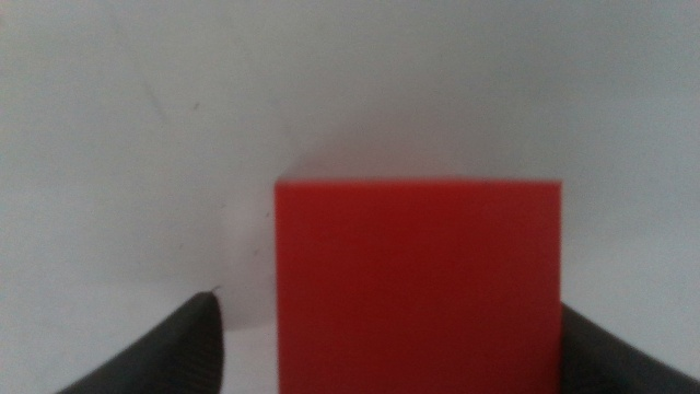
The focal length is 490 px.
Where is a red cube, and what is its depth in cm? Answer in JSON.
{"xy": [419, 306], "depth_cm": 9.8}
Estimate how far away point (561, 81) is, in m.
0.136
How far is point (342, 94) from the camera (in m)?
0.128
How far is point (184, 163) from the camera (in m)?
0.124
